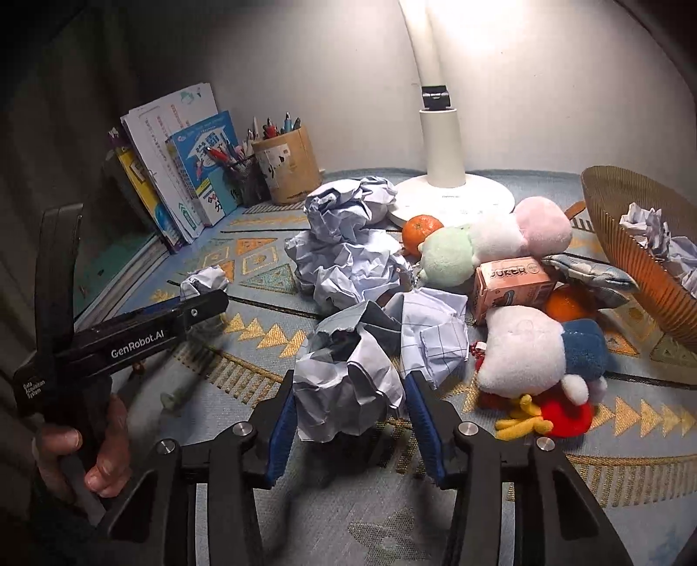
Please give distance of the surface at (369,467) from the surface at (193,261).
15.6 inches

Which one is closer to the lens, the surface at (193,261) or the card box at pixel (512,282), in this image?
the card box at pixel (512,282)

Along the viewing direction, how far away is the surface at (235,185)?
19.0 inches

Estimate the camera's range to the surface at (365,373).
4.1 inches

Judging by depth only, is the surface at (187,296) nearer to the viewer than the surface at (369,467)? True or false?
false

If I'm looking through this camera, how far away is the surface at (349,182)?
7.0 inches

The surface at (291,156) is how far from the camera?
14.1 inches

